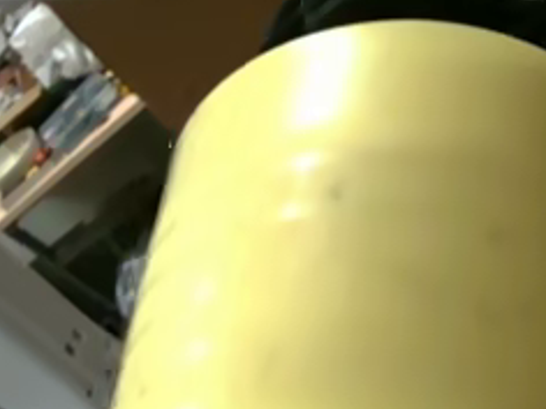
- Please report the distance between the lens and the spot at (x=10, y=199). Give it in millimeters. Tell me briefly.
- Roughly 2038 millimetres.
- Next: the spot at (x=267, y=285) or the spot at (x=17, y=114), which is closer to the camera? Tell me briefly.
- Closer: the spot at (x=267, y=285)
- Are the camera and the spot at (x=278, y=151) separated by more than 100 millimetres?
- no
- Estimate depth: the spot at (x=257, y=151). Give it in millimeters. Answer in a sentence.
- The camera is 84 millimetres from the spot at (x=257, y=151).
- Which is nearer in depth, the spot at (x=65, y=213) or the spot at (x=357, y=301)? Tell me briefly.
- The spot at (x=357, y=301).
